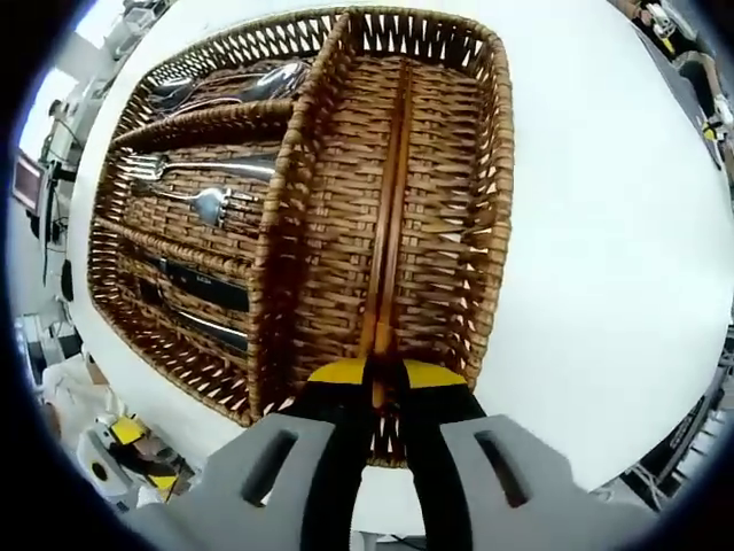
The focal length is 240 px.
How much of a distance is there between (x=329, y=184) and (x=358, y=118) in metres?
0.044

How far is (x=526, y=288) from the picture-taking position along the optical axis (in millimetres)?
129

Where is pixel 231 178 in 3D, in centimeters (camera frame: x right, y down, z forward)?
(-10.0, -5.1, 13.3)

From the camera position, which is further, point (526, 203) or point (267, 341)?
point (526, 203)

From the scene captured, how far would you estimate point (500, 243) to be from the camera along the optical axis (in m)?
0.082

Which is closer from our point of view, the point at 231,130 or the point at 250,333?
the point at 250,333

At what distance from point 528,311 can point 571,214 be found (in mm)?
74

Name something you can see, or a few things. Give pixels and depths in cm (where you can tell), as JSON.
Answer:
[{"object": "white table", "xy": [619, 287]}, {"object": "wicker basket", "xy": [487, 218], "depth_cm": 9.3}]

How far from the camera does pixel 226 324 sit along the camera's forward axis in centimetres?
13.3

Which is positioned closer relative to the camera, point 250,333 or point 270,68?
point 250,333

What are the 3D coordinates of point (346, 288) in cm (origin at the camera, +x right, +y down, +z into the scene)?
(-1.9, 1.8, 12.9)

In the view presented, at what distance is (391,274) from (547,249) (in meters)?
0.101

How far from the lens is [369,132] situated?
0.129m

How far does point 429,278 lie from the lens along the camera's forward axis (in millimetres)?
127

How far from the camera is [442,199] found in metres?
0.127

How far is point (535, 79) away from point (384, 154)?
15.1cm

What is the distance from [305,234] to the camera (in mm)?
127

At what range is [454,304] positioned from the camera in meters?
0.124
